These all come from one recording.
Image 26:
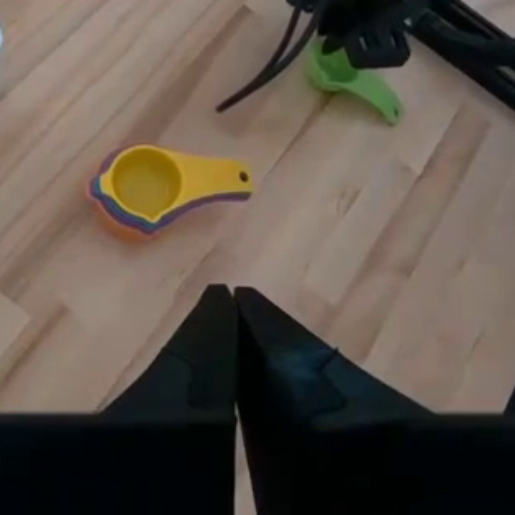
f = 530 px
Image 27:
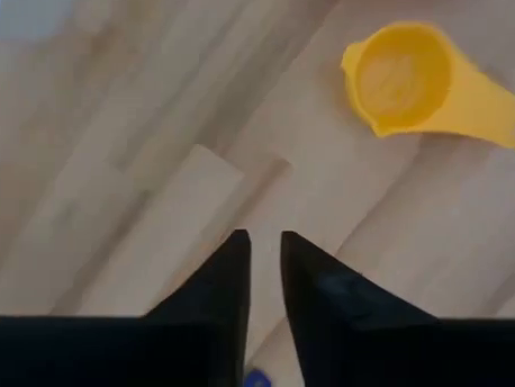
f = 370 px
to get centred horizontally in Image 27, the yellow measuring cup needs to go left.
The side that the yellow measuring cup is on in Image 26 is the left.
